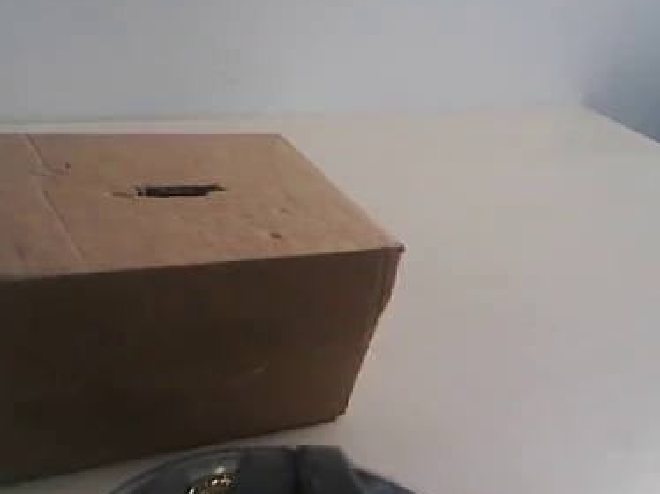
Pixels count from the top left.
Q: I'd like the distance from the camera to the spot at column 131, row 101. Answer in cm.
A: 76 centimeters
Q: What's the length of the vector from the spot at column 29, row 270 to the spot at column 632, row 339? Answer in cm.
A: 44 centimeters
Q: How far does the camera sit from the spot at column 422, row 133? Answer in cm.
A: 92 centimeters
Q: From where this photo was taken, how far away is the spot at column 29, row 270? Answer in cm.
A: 32 centimeters
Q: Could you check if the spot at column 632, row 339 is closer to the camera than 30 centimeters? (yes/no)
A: No
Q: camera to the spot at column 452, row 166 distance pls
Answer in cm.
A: 85 centimeters
